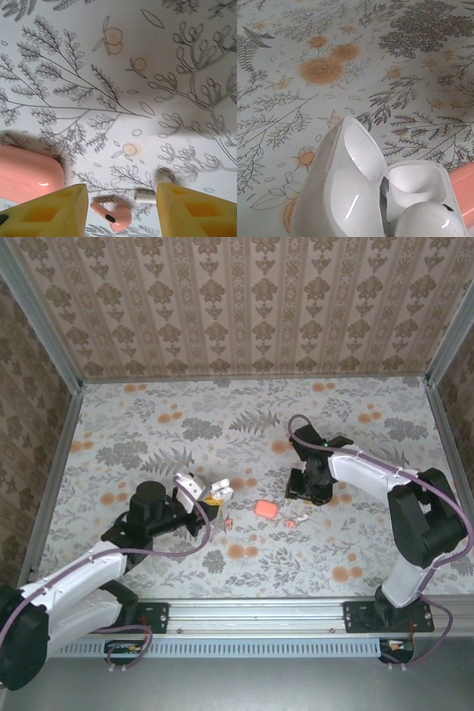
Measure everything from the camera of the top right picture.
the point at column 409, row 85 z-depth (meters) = 0.362
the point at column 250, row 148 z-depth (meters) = 0.311
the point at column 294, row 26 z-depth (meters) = 0.453
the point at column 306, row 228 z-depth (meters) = 0.068
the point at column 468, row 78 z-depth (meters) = 0.367
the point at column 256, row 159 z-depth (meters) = 0.302
